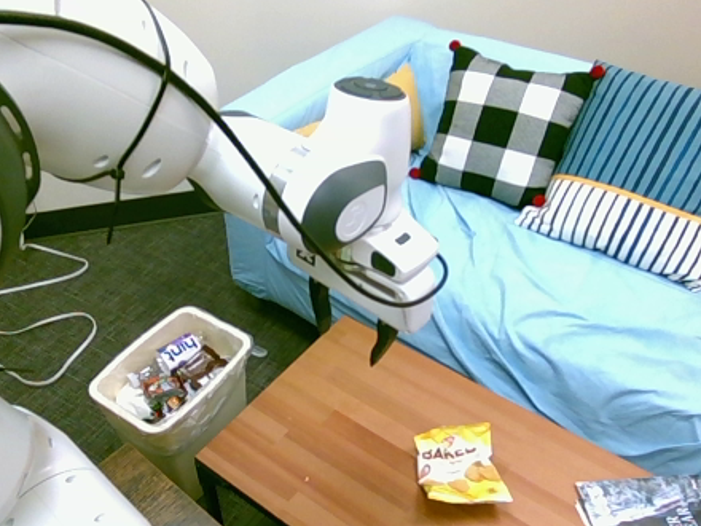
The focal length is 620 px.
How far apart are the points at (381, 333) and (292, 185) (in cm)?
26.5
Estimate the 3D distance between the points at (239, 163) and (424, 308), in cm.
26.0
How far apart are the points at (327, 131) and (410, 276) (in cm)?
18.3
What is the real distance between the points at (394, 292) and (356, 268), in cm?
5.6
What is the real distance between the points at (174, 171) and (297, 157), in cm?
20.2
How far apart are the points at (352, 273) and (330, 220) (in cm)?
17.8
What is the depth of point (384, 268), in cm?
65.6
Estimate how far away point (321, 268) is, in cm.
76.0
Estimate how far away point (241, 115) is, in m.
0.605
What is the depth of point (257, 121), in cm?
59.8
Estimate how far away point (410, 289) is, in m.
0.661
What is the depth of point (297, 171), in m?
0.547
